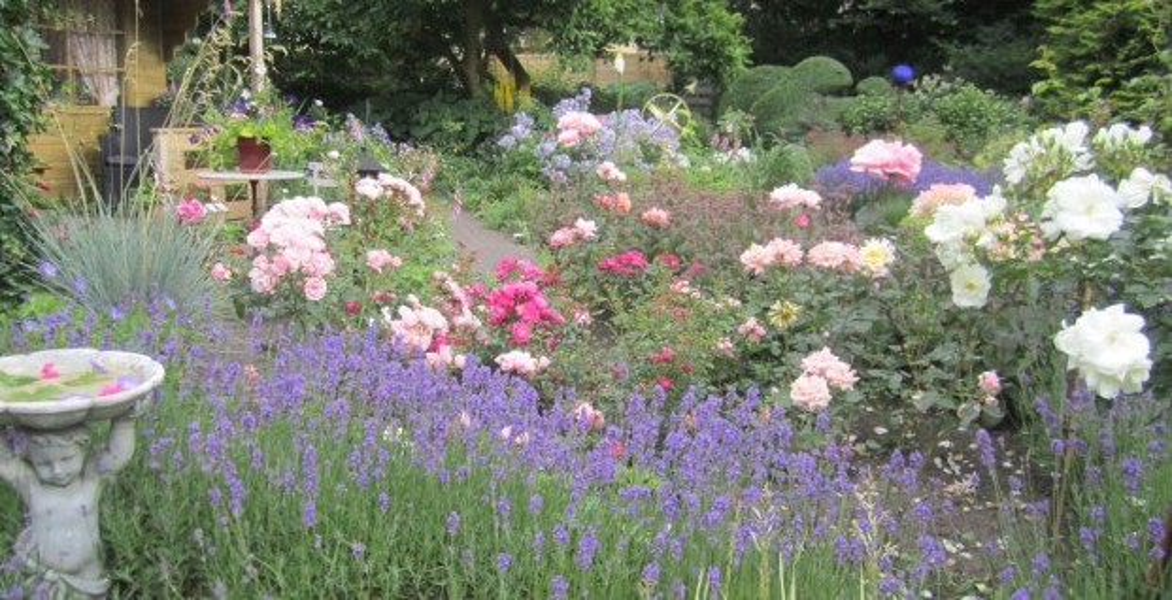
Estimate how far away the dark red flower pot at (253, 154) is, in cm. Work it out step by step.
Opposite edges: (253, 136), (253, 172)
Physical span: about 21.5 cm
Span in the image = 172 - 136 = 36 px
Focal length: about 1160 px
Distance from the camera = focal length * physical span / span in the image = 1160 * 21.5 / 36 = 692.8 cm
